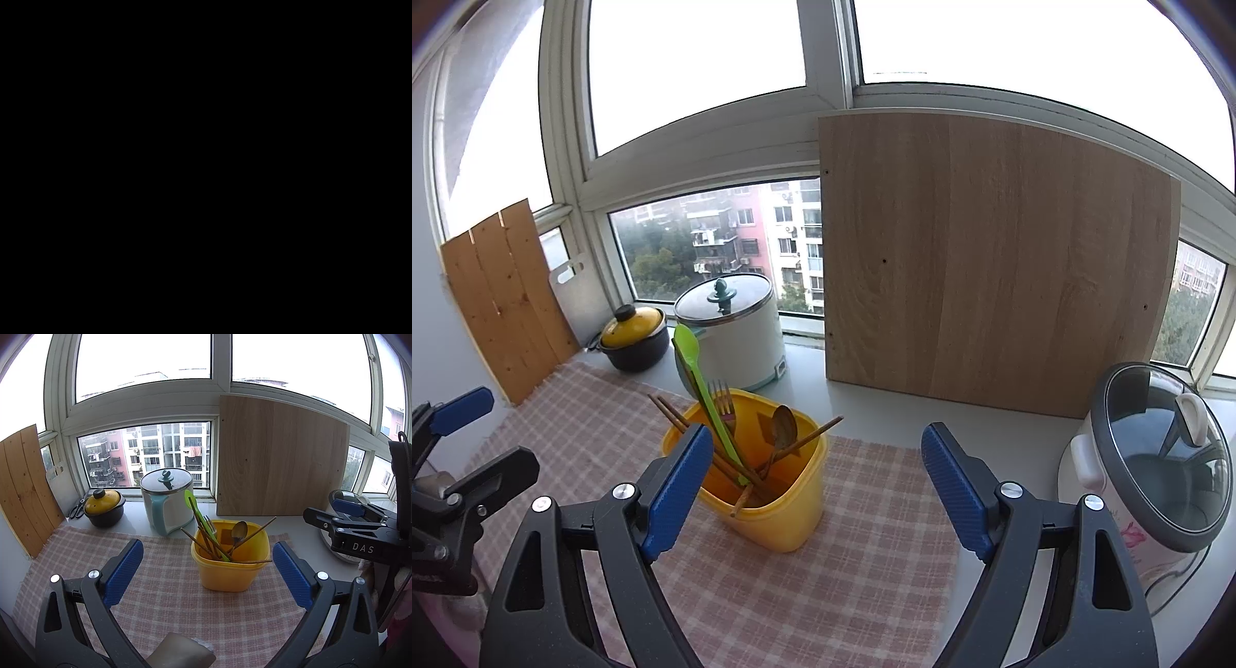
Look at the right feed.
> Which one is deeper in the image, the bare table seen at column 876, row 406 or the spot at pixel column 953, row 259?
The bare table seen at column 876, row 406.
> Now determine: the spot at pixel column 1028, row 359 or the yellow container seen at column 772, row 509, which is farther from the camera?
The spot at pixel column 1028, row 359.
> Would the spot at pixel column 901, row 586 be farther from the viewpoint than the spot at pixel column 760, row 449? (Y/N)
N.
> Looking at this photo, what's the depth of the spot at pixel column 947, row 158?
31.9 cm.
